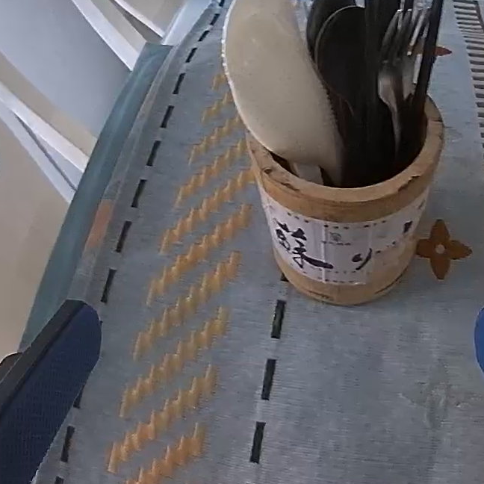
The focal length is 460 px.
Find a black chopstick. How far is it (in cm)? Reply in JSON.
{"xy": [419, 90], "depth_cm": 20.9}
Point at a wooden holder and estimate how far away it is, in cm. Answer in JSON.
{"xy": [327, 232], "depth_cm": 20.7}
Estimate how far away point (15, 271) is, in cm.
39.5
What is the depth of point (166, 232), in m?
0.317
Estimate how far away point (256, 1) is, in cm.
18.4
